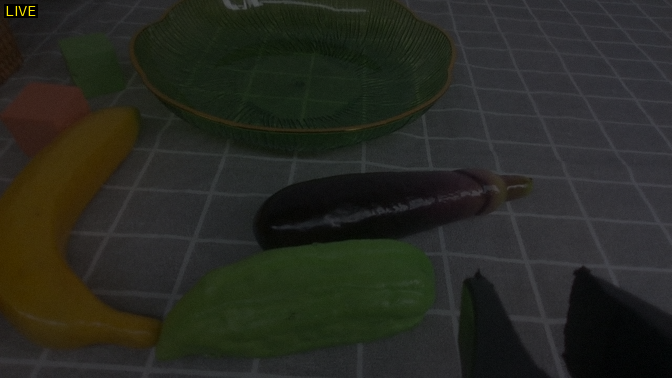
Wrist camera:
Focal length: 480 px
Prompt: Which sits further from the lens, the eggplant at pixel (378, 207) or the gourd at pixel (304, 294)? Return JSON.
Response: {"value": "eggplant"}

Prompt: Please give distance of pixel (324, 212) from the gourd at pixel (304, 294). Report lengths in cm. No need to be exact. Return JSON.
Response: {"value_cm": 6}

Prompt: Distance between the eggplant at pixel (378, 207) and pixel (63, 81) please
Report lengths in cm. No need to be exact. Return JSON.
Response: {"value_cm": 30}

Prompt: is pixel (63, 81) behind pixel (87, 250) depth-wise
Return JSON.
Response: {"value": true}

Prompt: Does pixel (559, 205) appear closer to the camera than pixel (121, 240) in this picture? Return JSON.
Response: {"value": false}

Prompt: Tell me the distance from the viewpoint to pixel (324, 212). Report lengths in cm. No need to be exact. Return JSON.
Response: {"value_cm": 24}

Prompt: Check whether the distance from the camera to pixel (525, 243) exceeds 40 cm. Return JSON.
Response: {"value": false}

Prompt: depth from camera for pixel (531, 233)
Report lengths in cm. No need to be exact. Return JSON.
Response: {"value_cm": 29}

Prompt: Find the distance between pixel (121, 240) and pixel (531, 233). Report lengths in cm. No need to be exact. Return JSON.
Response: {"value_cm": 24}

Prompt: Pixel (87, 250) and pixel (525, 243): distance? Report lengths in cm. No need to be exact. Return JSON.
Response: {"value_cm": 25}

